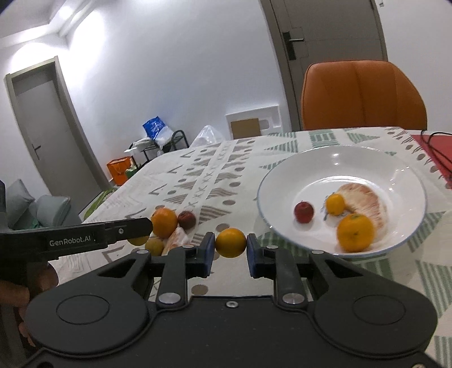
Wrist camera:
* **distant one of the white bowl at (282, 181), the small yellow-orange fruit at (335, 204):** white bowl
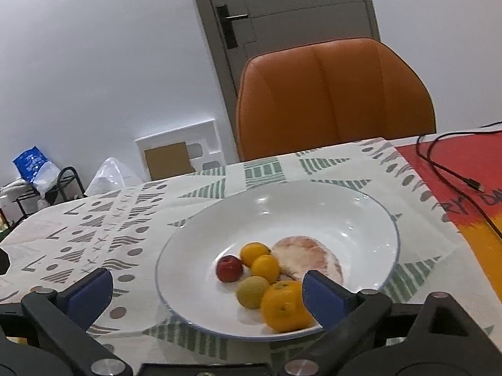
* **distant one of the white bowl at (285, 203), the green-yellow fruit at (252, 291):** white bowl
